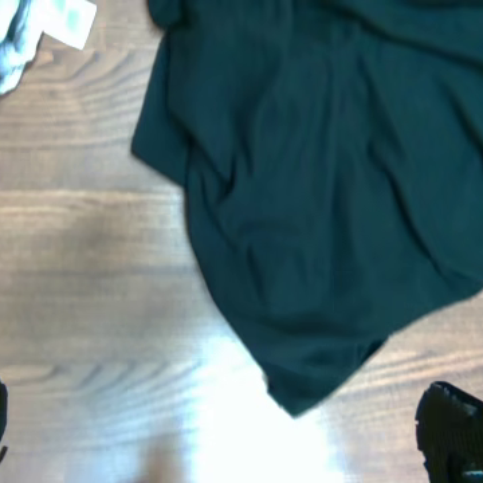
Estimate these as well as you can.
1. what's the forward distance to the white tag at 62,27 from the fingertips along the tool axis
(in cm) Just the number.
34.7
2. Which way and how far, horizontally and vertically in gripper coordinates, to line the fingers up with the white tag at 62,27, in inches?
left 5.2, then up 2.9
